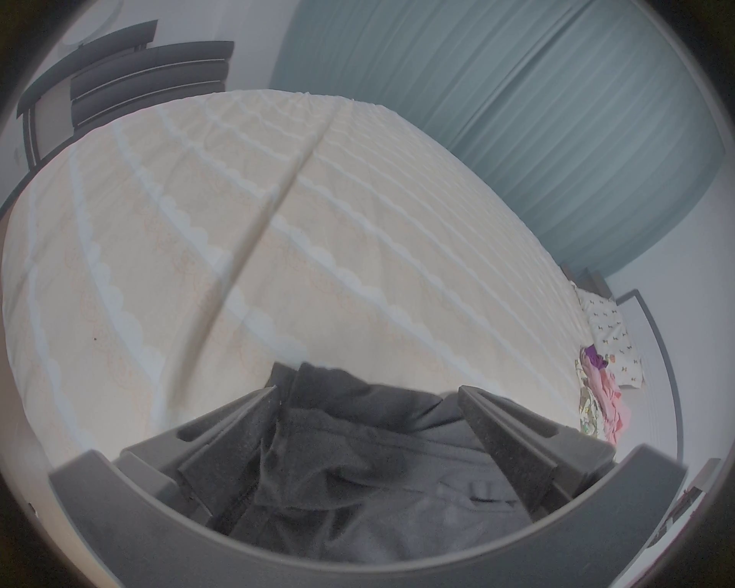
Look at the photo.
Prompt: In three-dimensional space, how far apart are pixel 482,418 and pixel 226,158?
Response: 32.2cm

Prompt: Could you check if pixel 384,319 is closer to the camera than 7cm? Return a boolean.
Response: False

Prompt: Of pixel 353,300 and pixel 482,418, which one is farther from the camera?
Response: Pixel 353,300

Prompt: what is distance of pixel 226,158 to the camera
Response: 17.7cm

Prompt: Can you tell how far pixel 200,380 is from the camera?
Response: 8.8cm

Prompt: How far does the camera sit from pixel 523,211?
Response: 111.8cm

